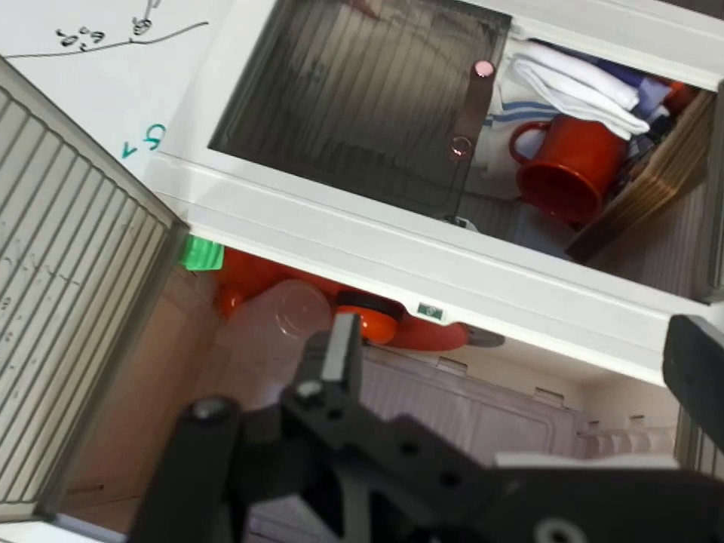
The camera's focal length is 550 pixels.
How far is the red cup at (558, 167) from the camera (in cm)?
59.0
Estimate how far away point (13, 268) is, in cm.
29.7
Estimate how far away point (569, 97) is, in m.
0.51
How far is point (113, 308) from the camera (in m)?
0.37
